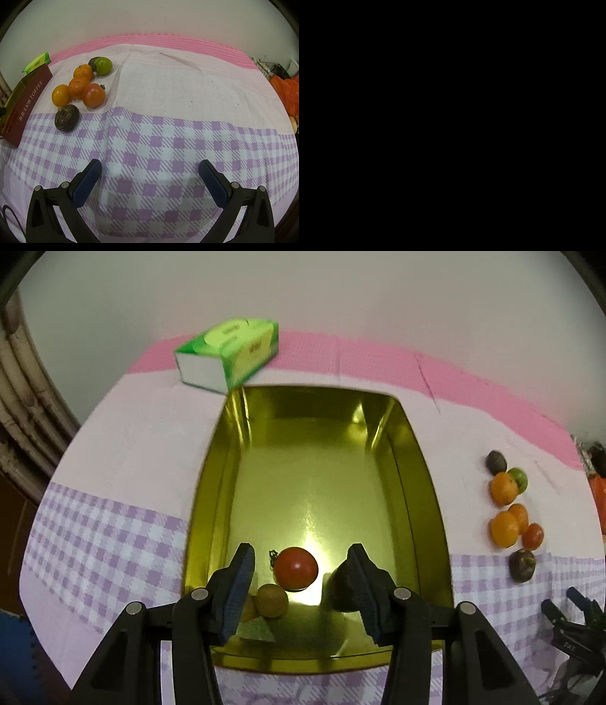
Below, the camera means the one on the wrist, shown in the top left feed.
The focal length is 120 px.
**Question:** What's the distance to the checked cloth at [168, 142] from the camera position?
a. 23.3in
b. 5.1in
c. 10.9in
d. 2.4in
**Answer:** b. 5.1in

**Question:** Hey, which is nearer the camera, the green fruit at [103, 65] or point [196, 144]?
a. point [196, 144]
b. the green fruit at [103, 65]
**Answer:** a. point [196, 144]

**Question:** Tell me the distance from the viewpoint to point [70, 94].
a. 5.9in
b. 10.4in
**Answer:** a. 5.9in

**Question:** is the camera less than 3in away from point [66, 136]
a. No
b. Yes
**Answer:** a. No

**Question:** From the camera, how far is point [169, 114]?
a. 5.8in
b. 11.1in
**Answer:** a. 5.8in

